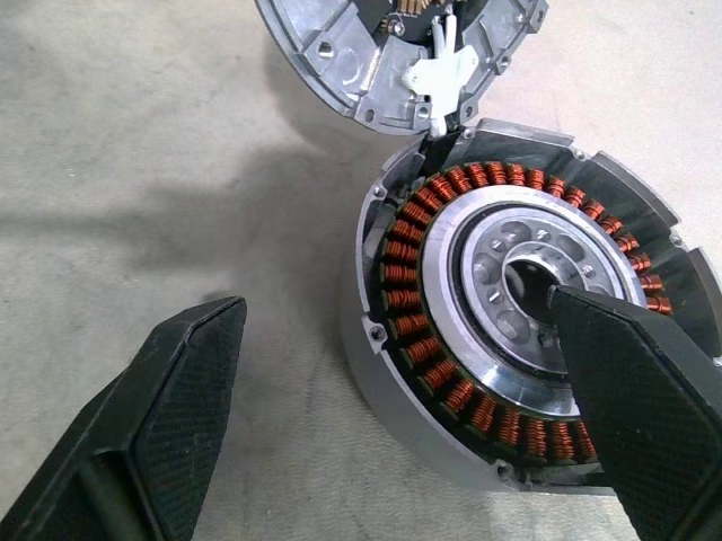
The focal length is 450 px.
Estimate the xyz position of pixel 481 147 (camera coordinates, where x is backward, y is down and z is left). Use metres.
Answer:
(-0.121, -0.034, -0.035)

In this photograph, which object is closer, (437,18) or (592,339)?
(592,339)

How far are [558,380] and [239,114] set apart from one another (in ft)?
0.39

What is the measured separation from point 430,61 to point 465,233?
0.04 meters

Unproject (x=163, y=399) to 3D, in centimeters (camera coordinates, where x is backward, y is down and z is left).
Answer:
(-6.2, 1.8, 2.7)

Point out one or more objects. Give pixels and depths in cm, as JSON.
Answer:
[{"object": "short round silver-grey motor housing", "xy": [531, 339], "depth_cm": 9.8}]

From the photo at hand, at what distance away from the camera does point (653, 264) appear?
0.12m

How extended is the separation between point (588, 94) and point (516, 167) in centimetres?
9.8

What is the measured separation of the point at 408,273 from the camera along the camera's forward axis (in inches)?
4.01

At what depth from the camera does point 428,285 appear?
0.10 meters

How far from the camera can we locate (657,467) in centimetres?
6.4

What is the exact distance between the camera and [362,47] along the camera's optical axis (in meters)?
0.10

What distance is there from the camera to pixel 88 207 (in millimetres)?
118

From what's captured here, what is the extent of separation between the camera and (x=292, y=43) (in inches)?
3.41

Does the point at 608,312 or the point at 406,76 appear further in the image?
the point at 406,76

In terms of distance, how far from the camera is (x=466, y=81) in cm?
11.1

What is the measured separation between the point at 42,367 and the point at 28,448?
1.7 cm

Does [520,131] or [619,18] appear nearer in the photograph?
[520,131]
